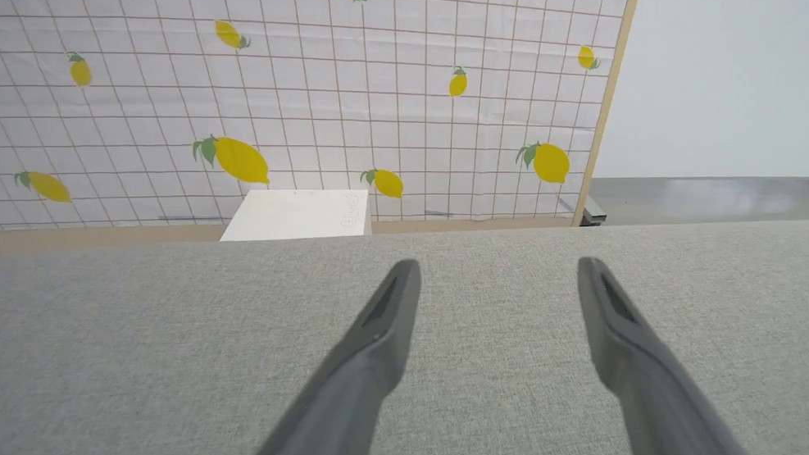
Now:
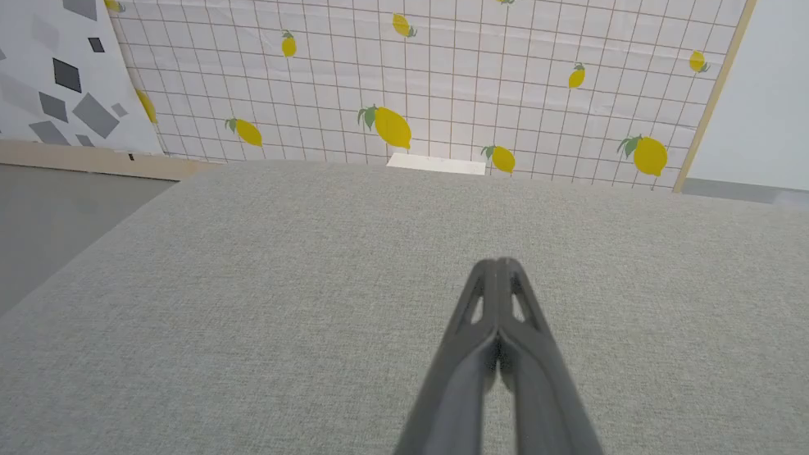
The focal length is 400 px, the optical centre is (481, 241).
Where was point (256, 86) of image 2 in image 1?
[45, 127]
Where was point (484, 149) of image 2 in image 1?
[363, 174]
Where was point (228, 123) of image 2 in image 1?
[18, 178]
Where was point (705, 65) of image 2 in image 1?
[595, 61]
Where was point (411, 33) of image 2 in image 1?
[244, 43]
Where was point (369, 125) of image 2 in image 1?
[210, 160]
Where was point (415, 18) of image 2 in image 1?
[245, 24]
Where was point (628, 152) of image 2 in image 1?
[527, 162]
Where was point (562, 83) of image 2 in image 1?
[443, 91]
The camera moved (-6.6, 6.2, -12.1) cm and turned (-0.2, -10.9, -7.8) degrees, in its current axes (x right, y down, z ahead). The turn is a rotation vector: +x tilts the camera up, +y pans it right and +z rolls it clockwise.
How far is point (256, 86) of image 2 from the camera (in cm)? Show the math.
In image 1: (45, 127)
Lens distortion: too large to triangulate
Estimated depth ≈ 87.0 cm
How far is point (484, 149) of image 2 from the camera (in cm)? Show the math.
In image 1: (363, 174)
Lens distortion: small
Without the rotation = (363, 174) rotated by (0.2, 10.9, 7.8) degrees = (452, 165)
Shift in x = 452 − 484 = -32 px
Pixels from centre = 452 − 481 = -29 px
Depth = (focal length × move right − pixels from centre × move ahead) ÷ shift = (400 × (-6.6) − (-29) × (-12.1)) ÷ (-32) = (-2640 − 350.9) ÷ (-32) = -2990.9 ÷ (-32) = 93.5 cm
